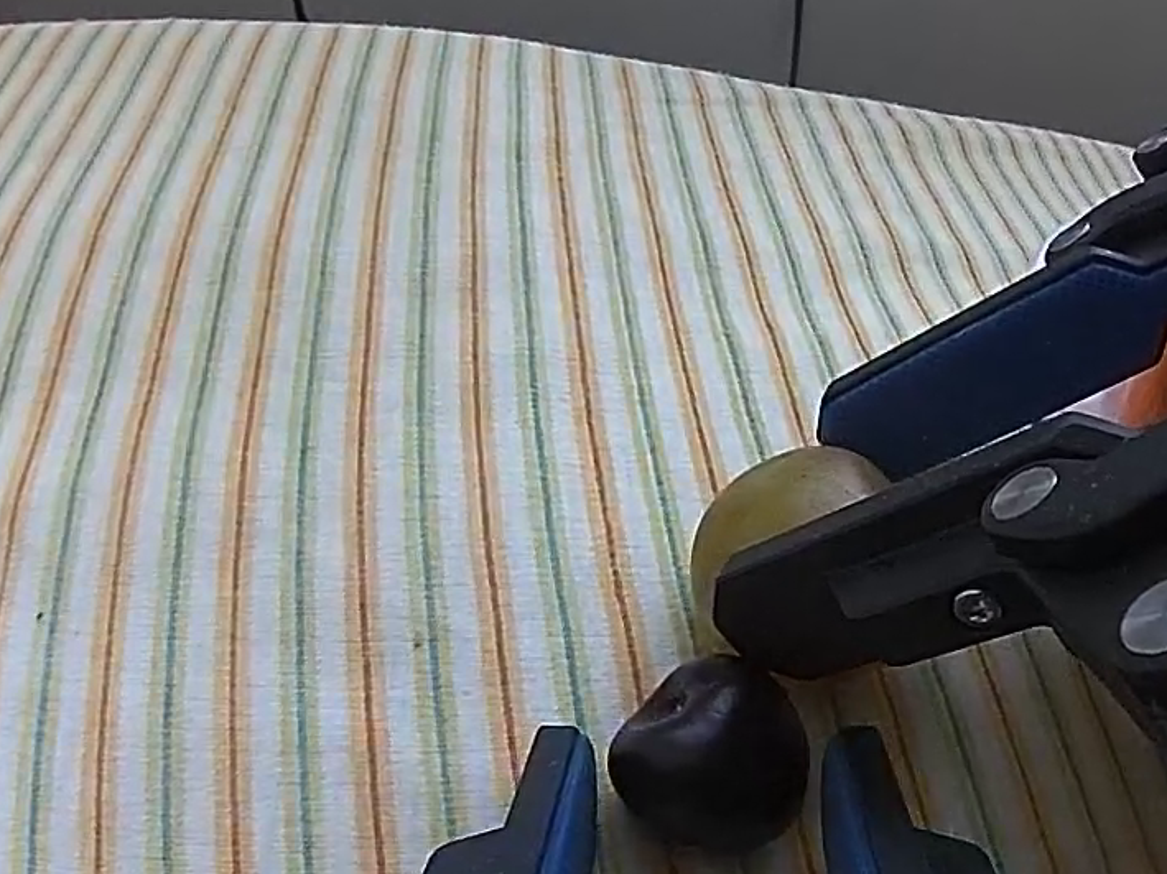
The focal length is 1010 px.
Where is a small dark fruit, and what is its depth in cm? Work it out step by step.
Pixel: (715, 751)
Endpoints: (648, 831), (785, 693)
Span in the image = sqrt((785 - 648)^2 + (831 - 693)^2) = 194 px
True span: about 2.4 cm
Distance from the camera = focal length * true span / span in the image = 1010 * 2.4 / 194 = 12.5 cm
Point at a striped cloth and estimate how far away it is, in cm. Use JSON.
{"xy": [10, 512], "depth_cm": 12.5}
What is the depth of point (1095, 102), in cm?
49.3
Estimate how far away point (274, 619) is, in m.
0.129
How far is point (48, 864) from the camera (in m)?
0.099
